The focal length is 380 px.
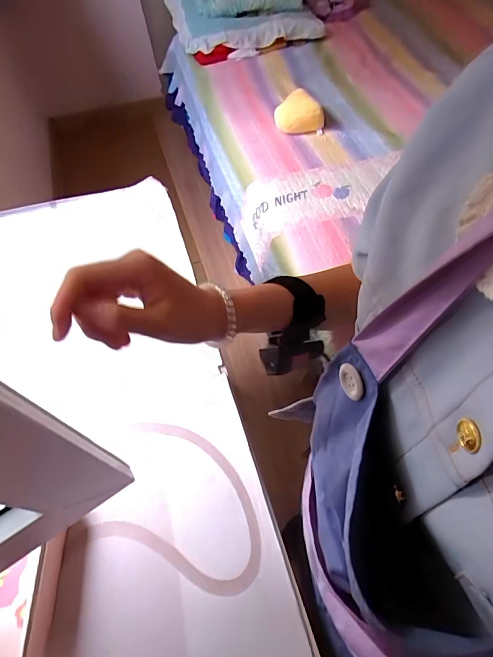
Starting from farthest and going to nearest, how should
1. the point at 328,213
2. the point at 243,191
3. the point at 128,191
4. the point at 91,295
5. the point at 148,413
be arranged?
the point at 243,191 > the point at 328,213 > the point at 128,191 > the point at 148,413 > the point at 91,295

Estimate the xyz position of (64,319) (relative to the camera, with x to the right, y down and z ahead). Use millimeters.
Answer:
(-112, -6, 242)

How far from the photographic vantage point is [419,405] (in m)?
0.200

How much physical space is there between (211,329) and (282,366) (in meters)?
0.123

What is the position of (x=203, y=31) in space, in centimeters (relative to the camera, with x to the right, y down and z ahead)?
(-25.7, -181.2, 230.4)

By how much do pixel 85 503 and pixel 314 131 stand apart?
5.584 feet

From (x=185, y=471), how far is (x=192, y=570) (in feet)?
0.451

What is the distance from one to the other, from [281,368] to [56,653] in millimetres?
492

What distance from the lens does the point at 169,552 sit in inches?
22.88

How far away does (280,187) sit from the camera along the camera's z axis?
1.428m

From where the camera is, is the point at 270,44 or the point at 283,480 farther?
the point at 270,44

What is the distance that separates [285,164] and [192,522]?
4.432 ft

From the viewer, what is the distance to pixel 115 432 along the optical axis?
2.244 ft

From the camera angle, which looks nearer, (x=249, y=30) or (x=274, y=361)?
(x=274, y=361)

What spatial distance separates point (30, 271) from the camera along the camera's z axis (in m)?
0.956

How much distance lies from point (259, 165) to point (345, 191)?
38.0 centimetres

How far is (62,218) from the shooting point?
1.004m

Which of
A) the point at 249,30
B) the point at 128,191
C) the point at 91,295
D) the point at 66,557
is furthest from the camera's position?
the point at 249,30

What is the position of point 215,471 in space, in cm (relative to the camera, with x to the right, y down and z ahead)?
(-4.9, 23.0, 62.8)

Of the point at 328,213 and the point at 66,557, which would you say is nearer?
the point at 66,557

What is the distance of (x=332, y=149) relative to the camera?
1.577 m

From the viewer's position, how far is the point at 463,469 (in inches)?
6.80

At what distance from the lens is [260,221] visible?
136.0 centimetres
